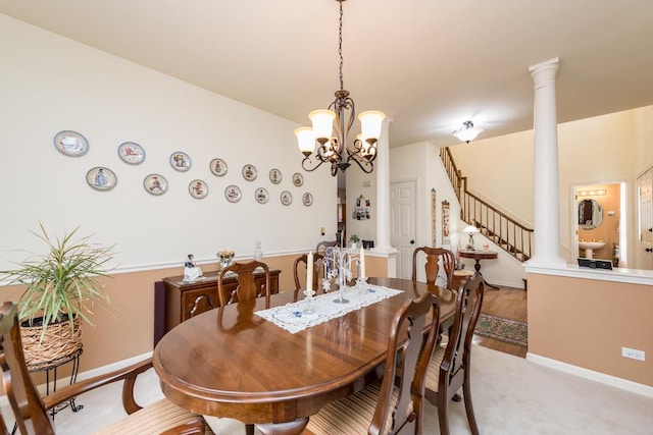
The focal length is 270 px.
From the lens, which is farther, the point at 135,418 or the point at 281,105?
the point at 281,105

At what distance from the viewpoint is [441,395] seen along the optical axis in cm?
141

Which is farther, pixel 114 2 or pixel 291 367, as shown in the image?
pixel 114 2

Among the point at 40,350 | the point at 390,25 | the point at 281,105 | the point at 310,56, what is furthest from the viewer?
the point at 281,105

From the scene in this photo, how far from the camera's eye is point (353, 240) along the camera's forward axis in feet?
16.5

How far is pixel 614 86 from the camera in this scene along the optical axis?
292 centimetres

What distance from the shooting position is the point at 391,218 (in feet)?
17.9

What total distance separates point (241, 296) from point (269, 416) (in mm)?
1265

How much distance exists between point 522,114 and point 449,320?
11.6 ft

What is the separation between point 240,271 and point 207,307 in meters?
0.83

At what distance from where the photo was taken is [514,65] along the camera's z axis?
258cm

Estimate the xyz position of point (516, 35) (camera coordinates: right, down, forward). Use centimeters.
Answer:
(153, -147, 216)

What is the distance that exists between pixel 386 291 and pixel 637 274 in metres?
2.00

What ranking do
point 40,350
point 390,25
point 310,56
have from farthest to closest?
point 310,56 → point 390,25 → point 40,350

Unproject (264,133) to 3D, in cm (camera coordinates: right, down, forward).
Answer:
(-83, -112, 360)

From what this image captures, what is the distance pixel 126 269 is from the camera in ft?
8.10

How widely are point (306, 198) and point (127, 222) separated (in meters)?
2.22

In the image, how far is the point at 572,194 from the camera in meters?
5.51

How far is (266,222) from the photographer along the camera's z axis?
3.57m

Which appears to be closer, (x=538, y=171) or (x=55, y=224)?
(x=55, y=224)

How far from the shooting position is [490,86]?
9.69 ft

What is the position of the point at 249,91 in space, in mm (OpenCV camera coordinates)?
(-882, -1449, 3078)

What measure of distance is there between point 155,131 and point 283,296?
2.11m
